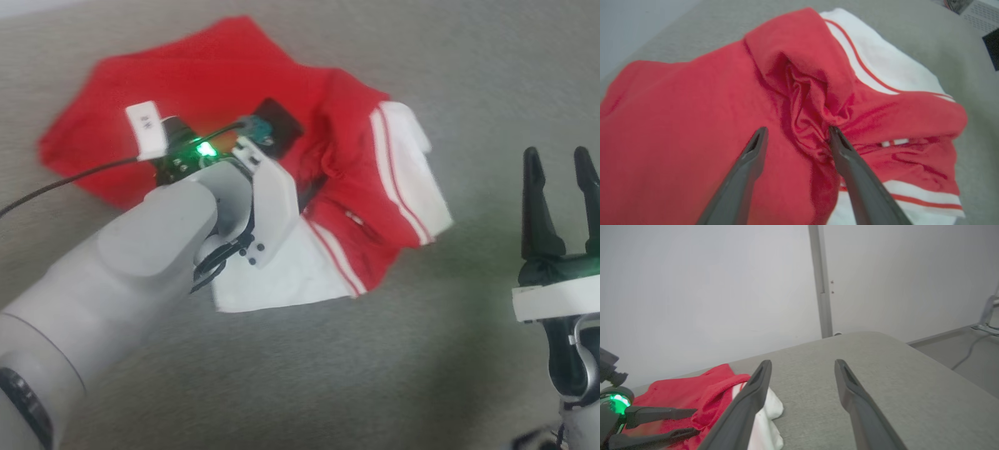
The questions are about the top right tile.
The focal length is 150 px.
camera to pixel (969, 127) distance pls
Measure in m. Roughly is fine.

around 0.18 metres

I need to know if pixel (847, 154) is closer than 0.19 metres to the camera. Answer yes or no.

yes

